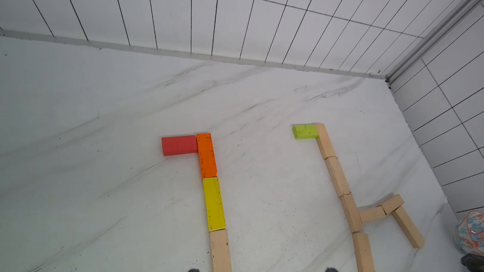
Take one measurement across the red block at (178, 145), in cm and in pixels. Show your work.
Physical span ≈ 6.1 cm
Edges: (162, 147), (196, 143)
Span in the image = √((196 - 162)² + (147 - 143)²) = 34 px
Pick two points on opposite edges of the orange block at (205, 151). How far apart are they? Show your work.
Physical span ≈ 8.4 cm
Edges: (202, 133), (210, 177)
Span in the image = √((210 - 202)² + (177 - 133)²) = 45 px
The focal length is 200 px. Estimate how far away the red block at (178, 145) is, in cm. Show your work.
Distance = focal length × physical span / span in the image = 200 × 6.1 / 34 = 35.9 cm
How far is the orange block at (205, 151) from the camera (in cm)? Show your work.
Distance = focal length × physical span / span in the image = 200 × 8.4 / 45 = 37.3 cm
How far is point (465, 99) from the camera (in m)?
0.579
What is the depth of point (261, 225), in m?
0.377
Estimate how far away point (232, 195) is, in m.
0.382
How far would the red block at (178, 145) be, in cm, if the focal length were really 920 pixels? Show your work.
Distance = focal length × physical span / span in the image = 920 × 6.1 / 34 = 165.1 cm
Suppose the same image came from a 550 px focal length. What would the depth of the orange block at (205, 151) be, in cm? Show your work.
Distance = focal length × physical span / span in the image = 550 × 8.4 / 45 = 102.7 cm
